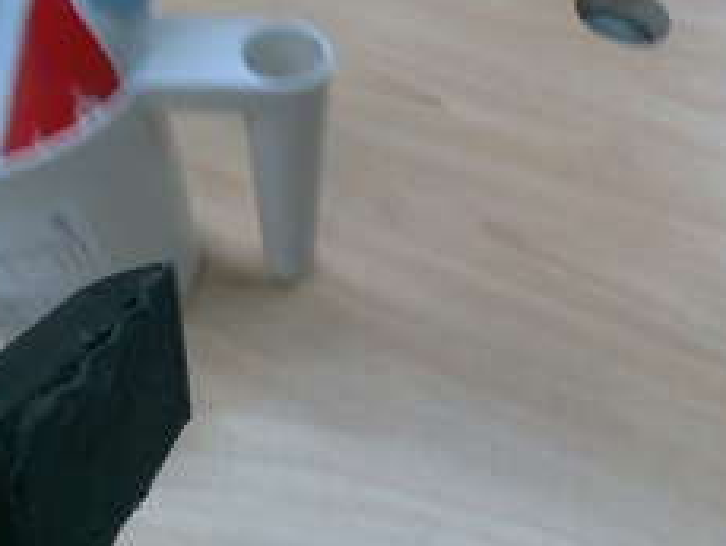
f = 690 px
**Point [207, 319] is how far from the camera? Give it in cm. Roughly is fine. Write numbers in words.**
Twenty-four centimetres

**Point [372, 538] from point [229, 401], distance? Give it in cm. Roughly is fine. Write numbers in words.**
Six centimetres

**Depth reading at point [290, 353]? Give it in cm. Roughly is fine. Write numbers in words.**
Twenty-three centimetres

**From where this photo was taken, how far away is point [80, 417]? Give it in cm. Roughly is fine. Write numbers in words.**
Seven centimetres

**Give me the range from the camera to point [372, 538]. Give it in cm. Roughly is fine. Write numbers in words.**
Twenty centimetres

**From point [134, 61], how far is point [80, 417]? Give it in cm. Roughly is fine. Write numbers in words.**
Eleven centimetres

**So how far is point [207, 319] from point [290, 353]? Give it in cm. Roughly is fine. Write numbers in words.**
Three centimetres

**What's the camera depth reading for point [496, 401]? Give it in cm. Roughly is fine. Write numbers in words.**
Twenty-two centimetres

